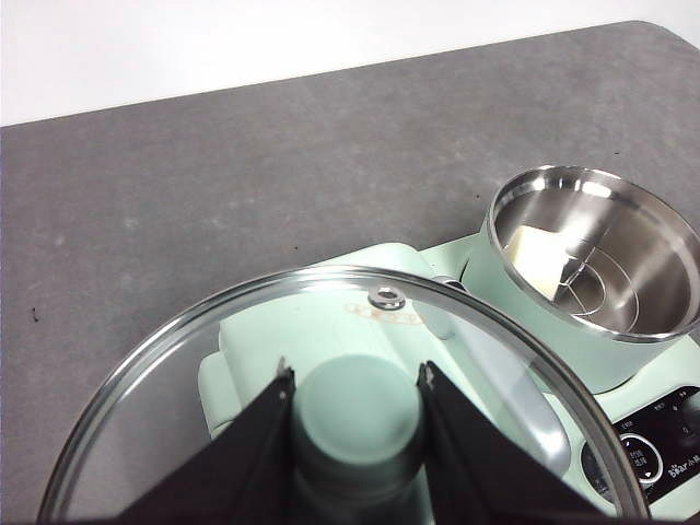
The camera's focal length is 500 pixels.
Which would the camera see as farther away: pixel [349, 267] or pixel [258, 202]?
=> pixel [258, 202]
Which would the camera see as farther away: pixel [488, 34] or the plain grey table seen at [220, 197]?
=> pixel [488, 34]
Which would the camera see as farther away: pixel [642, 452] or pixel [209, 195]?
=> pixel [209, 195]
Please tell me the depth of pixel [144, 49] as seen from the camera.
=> around 56.9 cm
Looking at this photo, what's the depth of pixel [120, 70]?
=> around 57.4 cm
